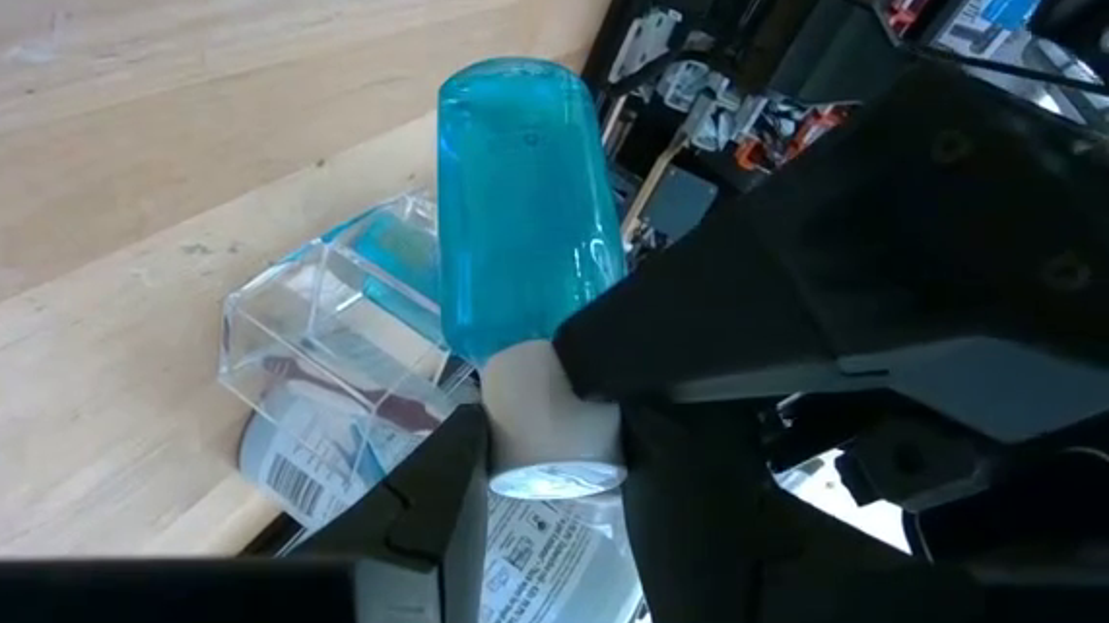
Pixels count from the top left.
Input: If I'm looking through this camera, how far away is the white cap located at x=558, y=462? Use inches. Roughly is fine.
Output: 4 in, roughly.
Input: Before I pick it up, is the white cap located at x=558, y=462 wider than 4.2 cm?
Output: no
